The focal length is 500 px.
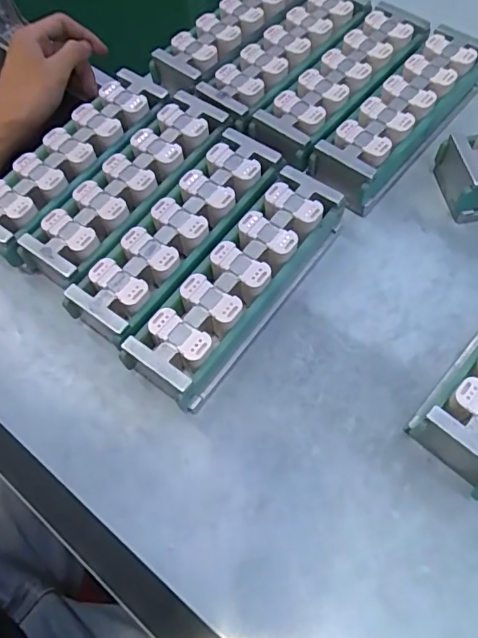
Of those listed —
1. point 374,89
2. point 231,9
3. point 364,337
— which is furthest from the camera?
point 231,9

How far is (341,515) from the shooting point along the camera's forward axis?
12.53 inches

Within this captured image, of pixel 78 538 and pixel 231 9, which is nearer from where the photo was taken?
pixel 78 538

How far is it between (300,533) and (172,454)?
0.10 m

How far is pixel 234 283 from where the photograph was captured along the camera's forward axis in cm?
34.6

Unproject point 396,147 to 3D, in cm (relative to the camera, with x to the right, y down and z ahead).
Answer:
(12.6, -13.7, 39.9)

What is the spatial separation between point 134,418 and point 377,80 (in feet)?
1.15

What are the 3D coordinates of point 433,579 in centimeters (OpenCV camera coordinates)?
(11.7, 15.7, 30.1)

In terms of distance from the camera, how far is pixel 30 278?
40.7 centimetres

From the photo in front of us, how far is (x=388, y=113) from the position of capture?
0.41m

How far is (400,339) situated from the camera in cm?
36.9

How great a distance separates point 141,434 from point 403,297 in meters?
0.22

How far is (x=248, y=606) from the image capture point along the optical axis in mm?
299

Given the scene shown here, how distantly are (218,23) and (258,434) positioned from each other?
0.38 m

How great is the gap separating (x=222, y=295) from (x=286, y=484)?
0.13 metres

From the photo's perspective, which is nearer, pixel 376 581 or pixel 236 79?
pixel 376 581

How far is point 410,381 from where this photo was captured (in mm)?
354

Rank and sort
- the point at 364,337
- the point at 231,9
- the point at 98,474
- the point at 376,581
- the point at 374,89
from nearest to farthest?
the point at 376,581, the point at 98,474, the point at 364,337, the point at 374,89, the point at 231,9

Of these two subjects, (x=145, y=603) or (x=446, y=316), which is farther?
(x=446, y=316)

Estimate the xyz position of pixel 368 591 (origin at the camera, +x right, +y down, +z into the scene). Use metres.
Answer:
(0.077, 0.163, 0.300)

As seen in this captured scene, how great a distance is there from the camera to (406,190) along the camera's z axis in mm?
428

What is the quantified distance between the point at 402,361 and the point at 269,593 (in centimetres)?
17.7

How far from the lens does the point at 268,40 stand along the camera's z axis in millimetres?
456
